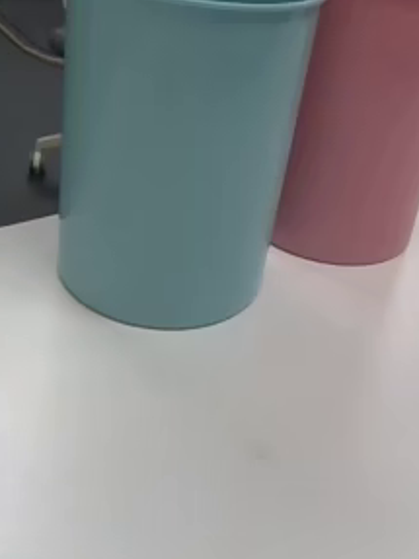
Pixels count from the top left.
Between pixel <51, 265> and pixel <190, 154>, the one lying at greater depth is pixel <51, 265>.
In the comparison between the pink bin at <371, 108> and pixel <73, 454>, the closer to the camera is pixel <73, 454>.
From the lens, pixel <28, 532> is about 35cm away.
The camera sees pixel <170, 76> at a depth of 37cm.
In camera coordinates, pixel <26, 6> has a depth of 362cm.
